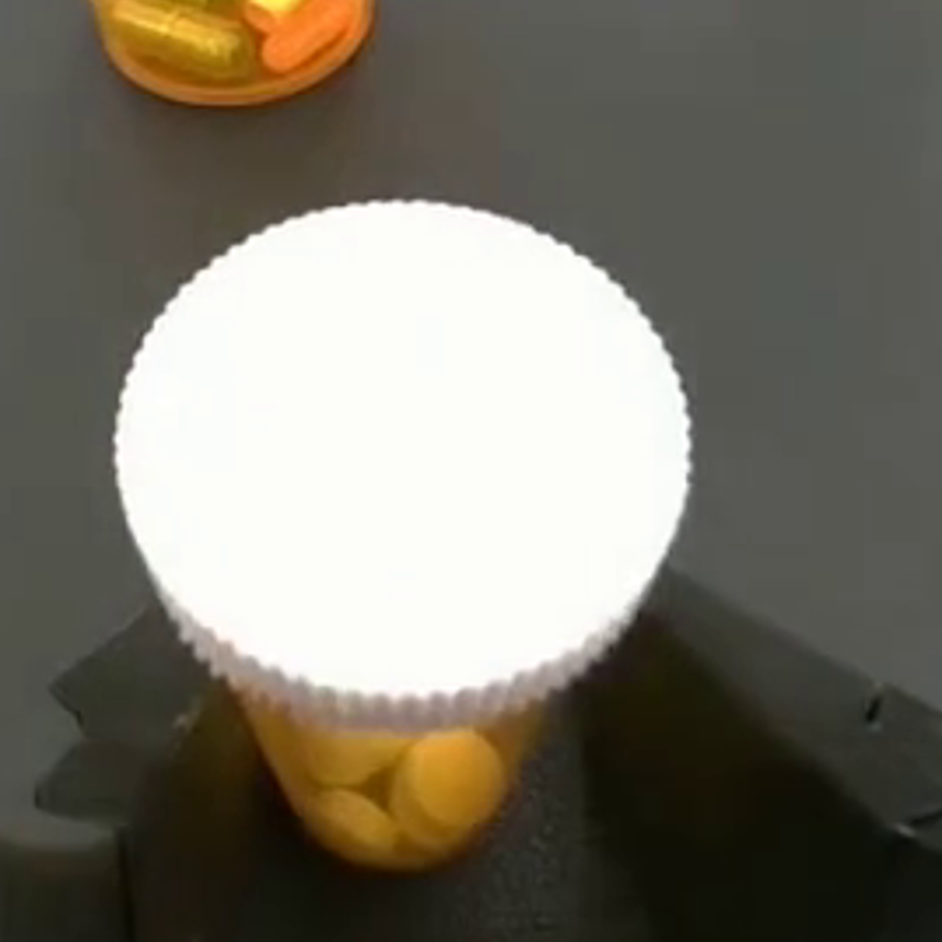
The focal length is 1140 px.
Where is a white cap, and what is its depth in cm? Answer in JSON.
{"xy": [404, 460], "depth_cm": 5.5}
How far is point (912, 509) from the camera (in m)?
0.115
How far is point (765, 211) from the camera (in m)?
0.133
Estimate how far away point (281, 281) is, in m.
0.060
